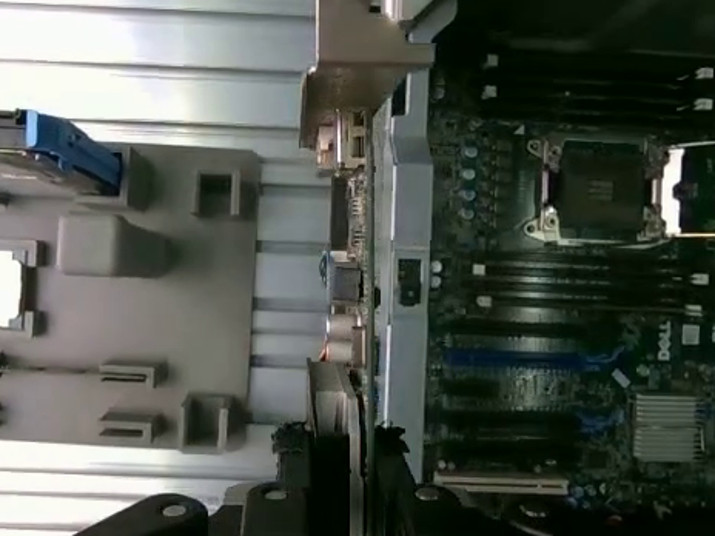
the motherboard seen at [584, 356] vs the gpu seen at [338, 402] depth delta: 0.276 m
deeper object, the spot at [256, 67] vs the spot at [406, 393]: The spot at [256, 67]
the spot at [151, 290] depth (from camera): 0.408 m
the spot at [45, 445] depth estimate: 0.403 m
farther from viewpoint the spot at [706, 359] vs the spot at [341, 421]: The spot at [706, 359]
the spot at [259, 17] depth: 0.421 m
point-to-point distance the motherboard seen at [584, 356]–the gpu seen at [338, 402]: 0.319 m
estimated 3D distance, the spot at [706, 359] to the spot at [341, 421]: 0.376 m
